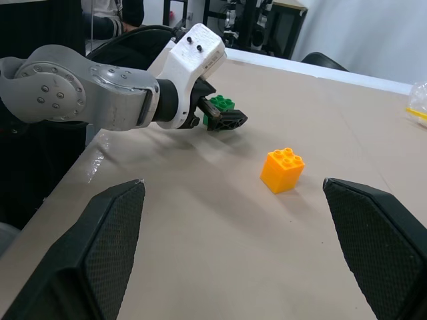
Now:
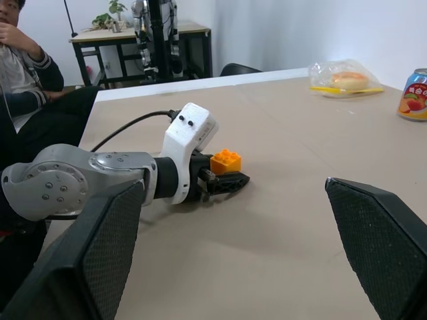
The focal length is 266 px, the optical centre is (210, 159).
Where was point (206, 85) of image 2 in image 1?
[283, 66]
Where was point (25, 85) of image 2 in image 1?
[107, 10]
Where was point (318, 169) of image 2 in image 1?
hidden
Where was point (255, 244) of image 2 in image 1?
[283, 278]
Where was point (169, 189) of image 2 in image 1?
moved
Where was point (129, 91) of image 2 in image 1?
hidden
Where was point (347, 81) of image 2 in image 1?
out of view
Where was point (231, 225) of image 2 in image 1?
[262, 240]
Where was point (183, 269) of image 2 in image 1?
[189, 272]
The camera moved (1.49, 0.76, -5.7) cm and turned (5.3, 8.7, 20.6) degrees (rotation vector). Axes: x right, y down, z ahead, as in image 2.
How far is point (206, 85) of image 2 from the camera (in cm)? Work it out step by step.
Match in image 1: (283, 66)
Lens distortion: small
Corrected for the turn = (283, 66) rotated by (-5.3, -8.7, -20.6) degrees = (209, 82)
Parallax in x = 209 - 206 = 3 px, too small to triangulate
Depth ≈ 80.8 cm
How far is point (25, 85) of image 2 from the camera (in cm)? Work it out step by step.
Match in image 1: (107, 10)
Lens distortion: small
Corrected for the turn = (107, 10) rotated by (-5.3, -8.7, -20.6) degrees = (18, 83)
Parallax in x = 18 - 25 = -7 px, too small to triangulate
Depth ≈ 123.6 cm
